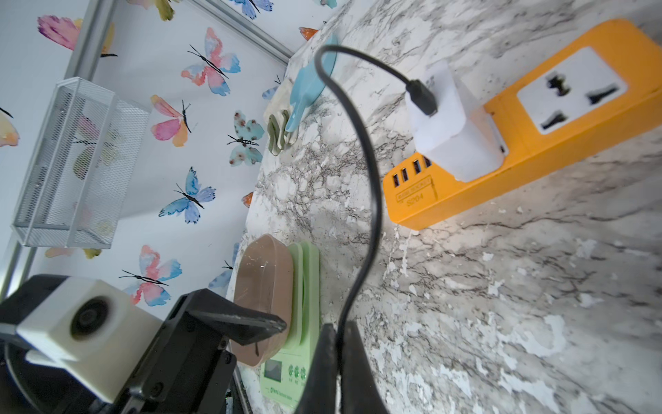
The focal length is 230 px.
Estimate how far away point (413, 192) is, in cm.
18.7
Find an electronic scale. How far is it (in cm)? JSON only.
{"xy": [283, 371], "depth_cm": 29.0}
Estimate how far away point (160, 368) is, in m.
0.14
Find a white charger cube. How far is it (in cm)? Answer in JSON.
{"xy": [458, 138], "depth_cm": 11.8}
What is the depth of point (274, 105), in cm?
59.0
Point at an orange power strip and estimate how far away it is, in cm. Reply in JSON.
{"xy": [426, 196], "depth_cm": 17.7}
